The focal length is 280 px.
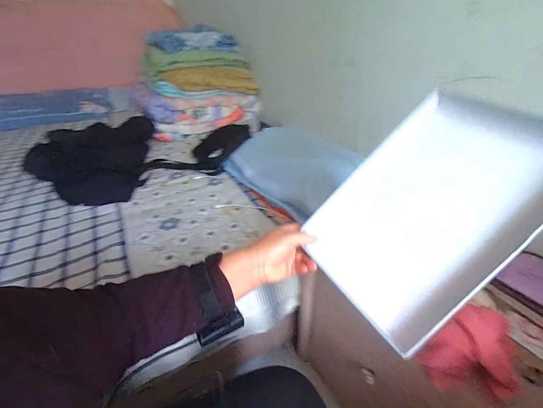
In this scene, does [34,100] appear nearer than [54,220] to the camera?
No

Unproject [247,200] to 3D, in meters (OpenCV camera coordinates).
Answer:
(-0.074, -0.011, 0.849)

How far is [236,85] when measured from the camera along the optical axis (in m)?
1.288

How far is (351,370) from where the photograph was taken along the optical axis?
0.667m

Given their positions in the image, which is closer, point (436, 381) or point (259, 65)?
point (436, 381)

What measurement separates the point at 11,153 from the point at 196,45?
0.949m

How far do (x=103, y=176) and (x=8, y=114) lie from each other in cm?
107.9

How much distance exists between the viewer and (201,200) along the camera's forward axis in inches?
33.61

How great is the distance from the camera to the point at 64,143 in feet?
3.897

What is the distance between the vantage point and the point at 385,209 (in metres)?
0.420

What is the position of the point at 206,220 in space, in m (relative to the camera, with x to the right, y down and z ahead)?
(-0.179, 0.045, 0.765)

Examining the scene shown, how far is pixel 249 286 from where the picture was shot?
396mm

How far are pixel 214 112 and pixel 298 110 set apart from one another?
40.9 cm

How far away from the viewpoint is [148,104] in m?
1.292

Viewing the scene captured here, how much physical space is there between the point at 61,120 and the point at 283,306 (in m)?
1.694

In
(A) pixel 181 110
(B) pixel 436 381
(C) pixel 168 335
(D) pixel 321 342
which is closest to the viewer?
(C) pixel 168 335

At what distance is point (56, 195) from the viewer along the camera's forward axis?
91.7 centimetres

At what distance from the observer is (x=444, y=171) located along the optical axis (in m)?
0.405

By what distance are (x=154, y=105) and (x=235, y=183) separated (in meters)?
0.614

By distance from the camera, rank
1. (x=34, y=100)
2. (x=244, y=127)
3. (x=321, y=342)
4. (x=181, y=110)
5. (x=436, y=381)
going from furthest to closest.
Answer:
(x=34, y=100)
(x=181, y=110)
(x=244, y=127)
(x=321, y=342)
(x=436, y=381)

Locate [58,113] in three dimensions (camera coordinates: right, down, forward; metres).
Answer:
(-1.198, -0.506, 1.553)

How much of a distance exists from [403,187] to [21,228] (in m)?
0.985

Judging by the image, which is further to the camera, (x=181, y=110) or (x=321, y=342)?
(x=181, y=110)
